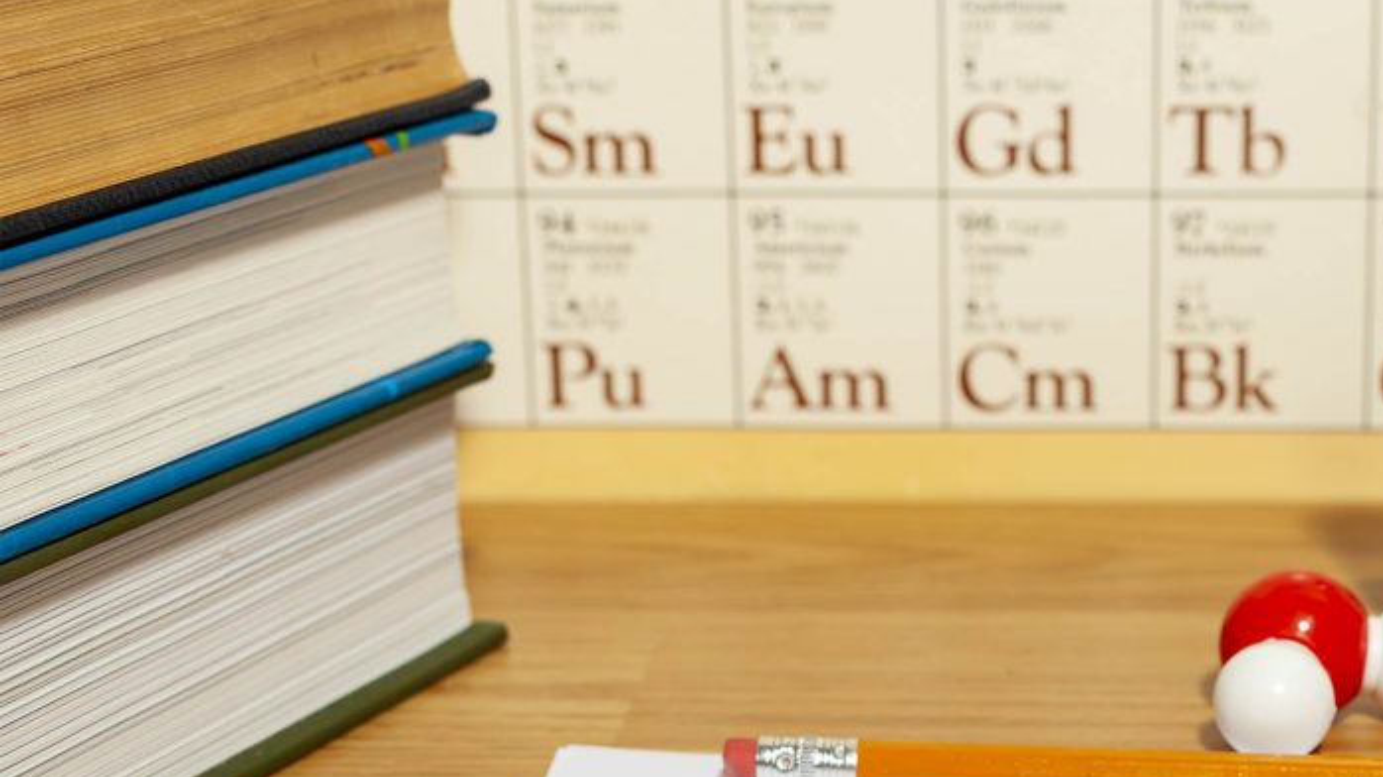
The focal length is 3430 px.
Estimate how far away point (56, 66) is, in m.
0.51
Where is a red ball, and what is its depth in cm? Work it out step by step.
Pixel: (1302, 623)
Edges: (1237, 599), (1366, 649)
Span in the image = sqrt((1366 - 1237)**2 + (649 - 599)**2) = 138 px
Actual span ~ 2.4 cm
Distance = focal length * actual span / span in the image = 3430 * 2.4 / 138 = 59.7 cm
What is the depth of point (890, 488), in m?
0.71
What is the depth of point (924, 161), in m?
0.69
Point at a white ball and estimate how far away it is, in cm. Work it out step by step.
Pixel: (1273, 700)
Edges: (1211, 698), (1338, 704)
Span in the image = sqrt((1338 - 1211)**2 + (704 - 698)**2) = 127 px
Actual span ~ 2.0 cm
Distance = focal length * actual span / span in the image = 3430 * 2.0 / 127 = 54.0 cm
